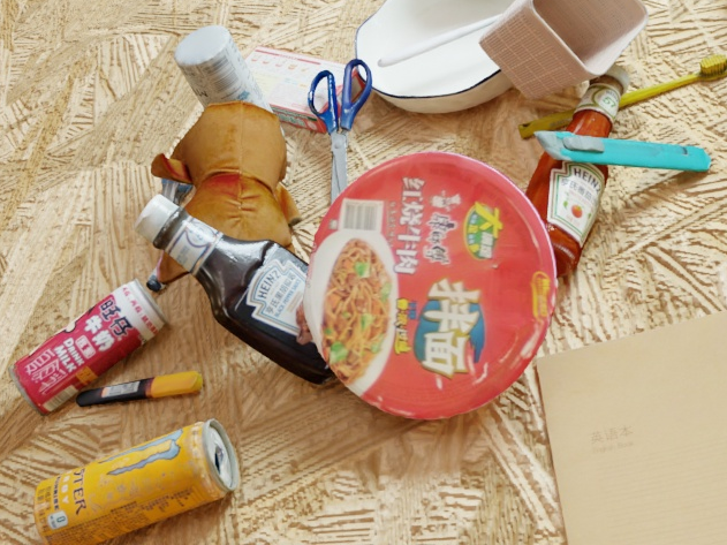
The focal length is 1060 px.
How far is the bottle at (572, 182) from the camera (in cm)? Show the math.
Opposite edges: (621, 68), (559, 277)
Actual span ≈ 17.9 cm
Span in the image = √((621 − 559)² + (277 − 68)²) = 218 px
Distance = focal length × actual span / span in the image = 1060 × 17.9 / 218 = 87.0 cm
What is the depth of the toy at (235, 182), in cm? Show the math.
Opposite edges: (271, 113), (152, 280)
Actual span ≈ 18.3 cm
Span in the image = √((271 − 152)² + (280 − 113)²) = 205 px
Distance = focal length × actual span / span in the image = 1060 × 18.3 / 205 = 94.6 cm
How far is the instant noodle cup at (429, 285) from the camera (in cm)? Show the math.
Opposite edges: (429, 152), (429, 419)
Actual span ≈ 19.9 cm
Span in the image = 419 − 152 = 267 px
Distance = focal length × actual span / span in the image = 1060 × 19.9 / 267 = 79.0 cm
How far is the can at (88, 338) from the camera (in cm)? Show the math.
Opposite edges: (21, 394), (153, 298)
Actual span ≈ 14.3 cm
Span in the image = √((153 − 21)² + (394 − 298)²) = 163 px
Distance = focal length × actual span / span in the image = 1060 × 14.3 / 163 = 93.0 cm
